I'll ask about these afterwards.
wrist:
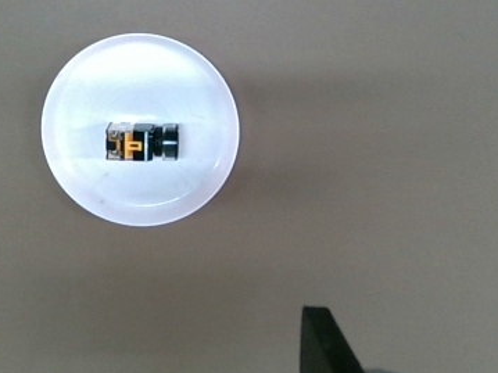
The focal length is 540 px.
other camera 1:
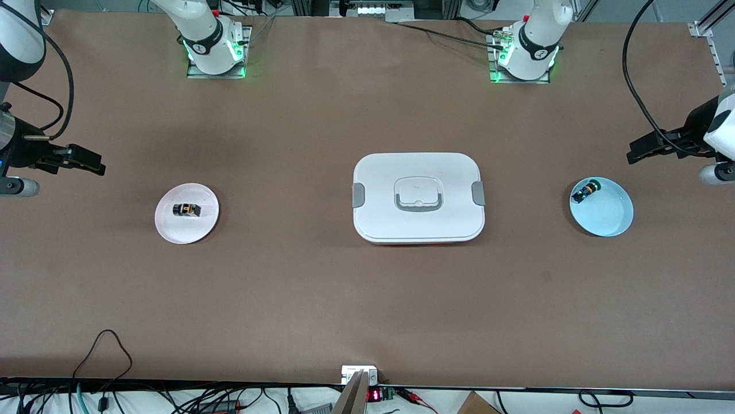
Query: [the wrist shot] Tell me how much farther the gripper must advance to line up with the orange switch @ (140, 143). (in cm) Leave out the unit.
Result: 32.6
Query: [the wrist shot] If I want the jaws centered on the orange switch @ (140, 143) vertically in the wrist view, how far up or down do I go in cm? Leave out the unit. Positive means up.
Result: +0.5
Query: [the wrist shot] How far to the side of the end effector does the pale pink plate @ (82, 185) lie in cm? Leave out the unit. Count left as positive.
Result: +8.5
